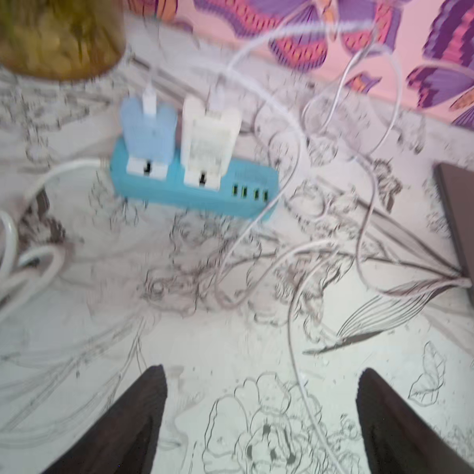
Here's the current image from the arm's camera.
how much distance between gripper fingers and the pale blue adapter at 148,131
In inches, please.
Distance is 7.8 inches.
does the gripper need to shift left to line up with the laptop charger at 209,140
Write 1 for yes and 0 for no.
1
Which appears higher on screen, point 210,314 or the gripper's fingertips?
In the photo, point 210,314 appears higher than the gripper's fingertips.
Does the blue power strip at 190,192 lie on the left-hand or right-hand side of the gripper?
That's left.
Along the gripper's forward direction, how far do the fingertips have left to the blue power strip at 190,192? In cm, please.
17.4 centimeters.
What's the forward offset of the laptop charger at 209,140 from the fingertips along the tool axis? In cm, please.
About 17.0 centimeters.
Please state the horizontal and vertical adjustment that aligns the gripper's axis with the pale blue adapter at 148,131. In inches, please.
You'd move 3.7 inches to the left and 2.3 inches up.
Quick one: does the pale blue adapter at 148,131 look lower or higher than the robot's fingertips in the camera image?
The pale blue adapter at 148,131 is higher in the camera image.
